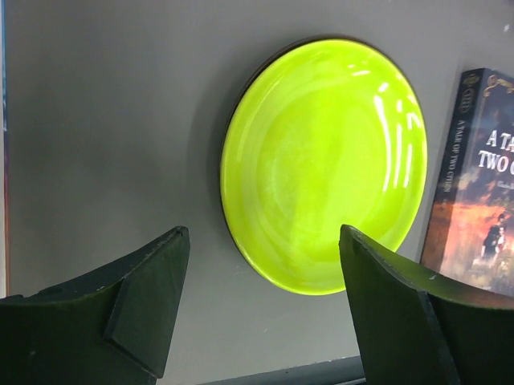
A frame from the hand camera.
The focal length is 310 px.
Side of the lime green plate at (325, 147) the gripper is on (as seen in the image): left
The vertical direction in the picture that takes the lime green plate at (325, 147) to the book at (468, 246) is down.
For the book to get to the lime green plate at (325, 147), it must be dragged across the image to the left.
